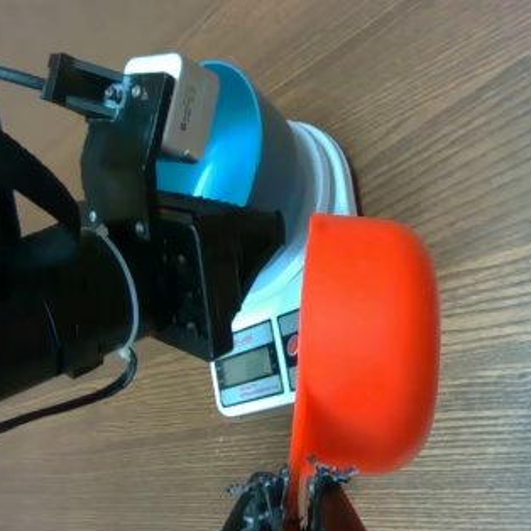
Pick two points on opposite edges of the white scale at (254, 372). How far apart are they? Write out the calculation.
Actual size ~ 21.6 cm
Edges: (242, 415), (332, 138)
Size in pixels = sqrt((332 - 242)**2 + (415 - 138)**2) = 291 px
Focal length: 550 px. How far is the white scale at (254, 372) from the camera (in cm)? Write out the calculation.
Distance = focal length * actual size / size in pixels = 550 * 21.6 / 291 = 40.8 cm
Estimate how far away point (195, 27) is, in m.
0.59
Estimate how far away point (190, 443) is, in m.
0.47
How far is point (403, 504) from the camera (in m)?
0.34
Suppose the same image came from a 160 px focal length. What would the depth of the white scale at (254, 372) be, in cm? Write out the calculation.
Distance = focal length * actual size / size in pixels = 160 * 21.6 / 291 = 11.9 cm
